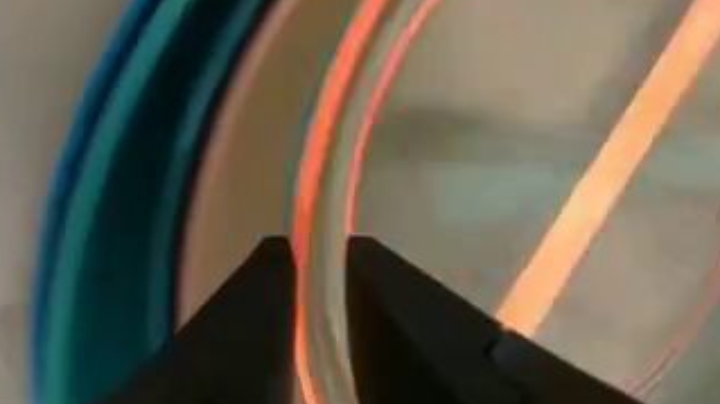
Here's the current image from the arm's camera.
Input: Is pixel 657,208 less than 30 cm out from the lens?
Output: Yes
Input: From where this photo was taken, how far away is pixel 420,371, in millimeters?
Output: 77 mm
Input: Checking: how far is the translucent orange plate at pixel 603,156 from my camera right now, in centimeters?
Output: 18.5 cm
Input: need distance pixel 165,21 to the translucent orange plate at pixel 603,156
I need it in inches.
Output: 4.4 in
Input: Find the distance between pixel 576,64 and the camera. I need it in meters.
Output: 0.174 m
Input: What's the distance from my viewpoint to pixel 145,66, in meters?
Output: 0.122 m
